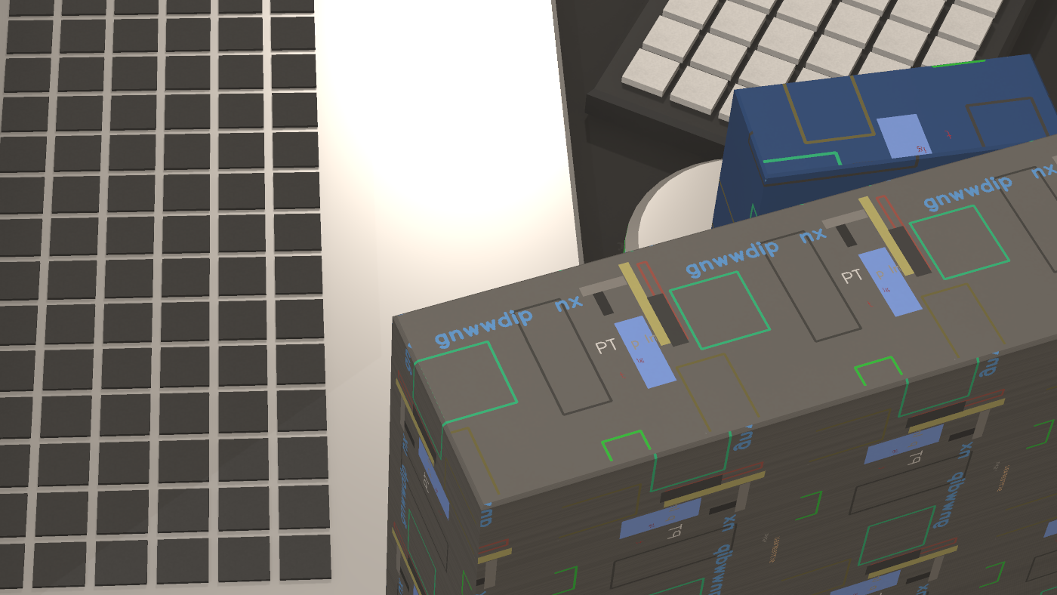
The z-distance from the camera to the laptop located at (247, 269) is 36 inches.
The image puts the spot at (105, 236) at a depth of 36 inches.
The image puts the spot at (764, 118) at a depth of 30 inches.
